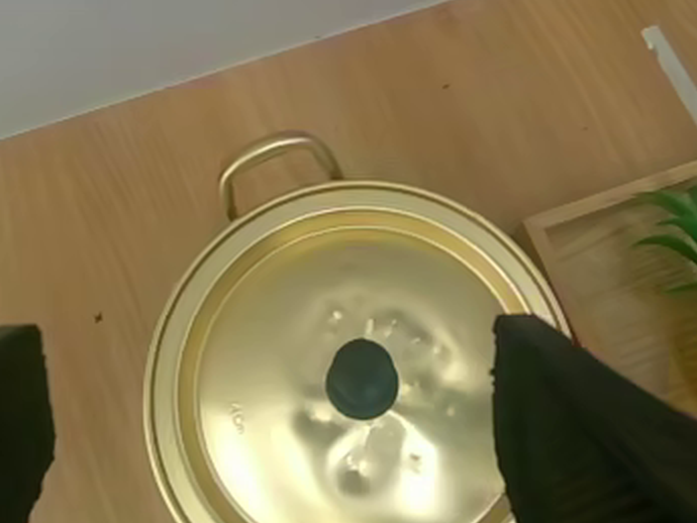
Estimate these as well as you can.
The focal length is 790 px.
distance from the surface at x=376, y=75 to the surface at x=229, y=200 is roughly 15 cm
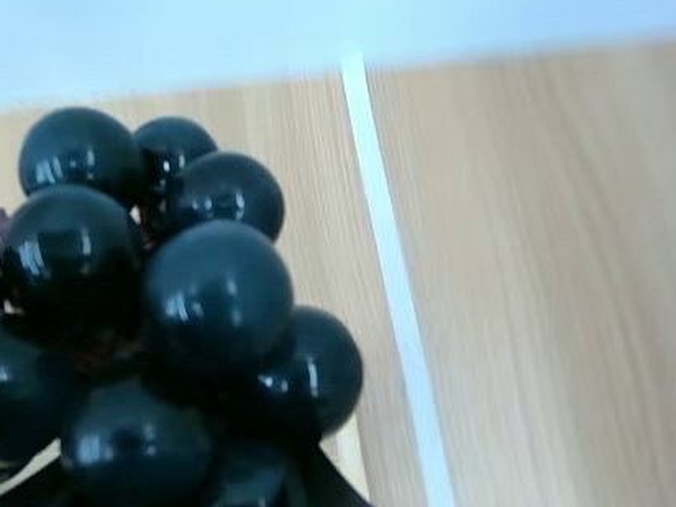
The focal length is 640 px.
distance from the surface at x=461, y=232 to the surface at x=612, y=302 is roughly 8 cm
